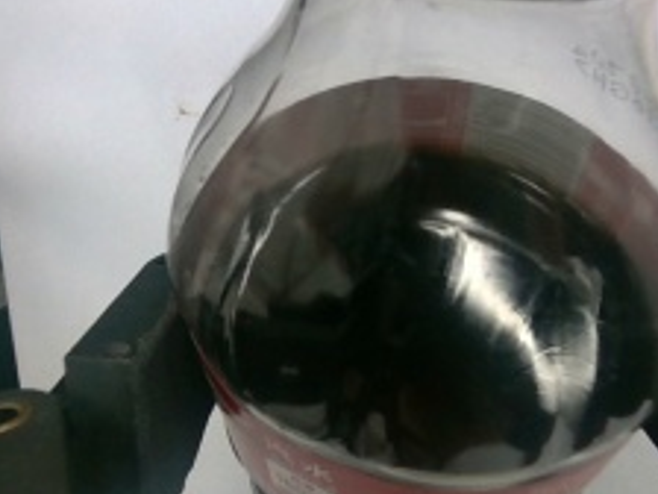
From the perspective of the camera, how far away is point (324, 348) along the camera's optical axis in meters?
0.068

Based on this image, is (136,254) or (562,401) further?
(136,254)

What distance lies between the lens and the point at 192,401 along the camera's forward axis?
3.50 inches

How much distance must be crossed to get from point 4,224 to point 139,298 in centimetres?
18.9

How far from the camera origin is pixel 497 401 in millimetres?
65

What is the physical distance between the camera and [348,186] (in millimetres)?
68

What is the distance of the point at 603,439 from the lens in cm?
6.8

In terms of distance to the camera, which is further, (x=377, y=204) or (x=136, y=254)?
(x=136, y=254)

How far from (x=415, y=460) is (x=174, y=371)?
33 mm

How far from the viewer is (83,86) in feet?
0.965

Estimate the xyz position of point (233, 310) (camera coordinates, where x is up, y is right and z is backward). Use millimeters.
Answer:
(-7, -11, -72)

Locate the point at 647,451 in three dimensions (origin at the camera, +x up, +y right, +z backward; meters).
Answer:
(-0.060, 0.094, -0.183)

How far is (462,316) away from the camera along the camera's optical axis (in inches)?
2.57

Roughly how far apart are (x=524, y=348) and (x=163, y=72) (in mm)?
268

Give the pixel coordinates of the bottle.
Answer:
[442, 321]

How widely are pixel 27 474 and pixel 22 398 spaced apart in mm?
13

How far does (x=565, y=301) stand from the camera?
66mm

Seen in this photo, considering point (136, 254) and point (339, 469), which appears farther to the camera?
point (136, 254)
